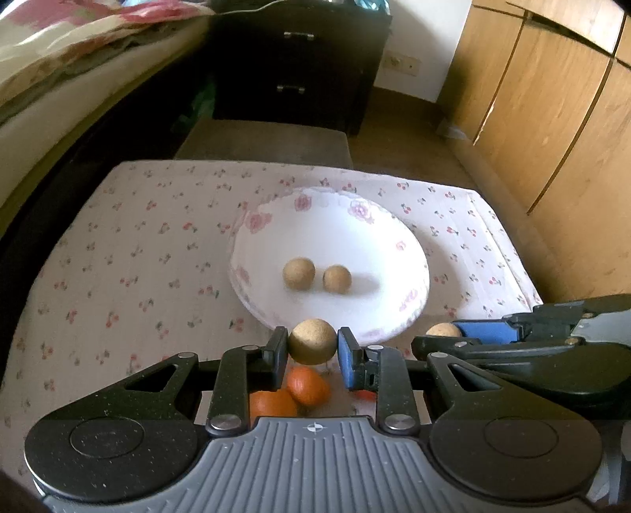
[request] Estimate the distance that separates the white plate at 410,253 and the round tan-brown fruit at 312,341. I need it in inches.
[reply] I'd say 7 in.
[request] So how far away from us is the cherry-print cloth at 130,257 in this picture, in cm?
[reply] Somewhere near 25 cm.
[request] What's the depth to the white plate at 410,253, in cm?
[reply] Depth: 28 cm.
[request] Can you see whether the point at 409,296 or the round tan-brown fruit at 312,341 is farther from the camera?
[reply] The point at 409,296.
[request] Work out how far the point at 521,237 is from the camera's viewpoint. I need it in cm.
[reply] Close to 76 cm.
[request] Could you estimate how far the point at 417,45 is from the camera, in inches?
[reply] Estimated at 40 in.
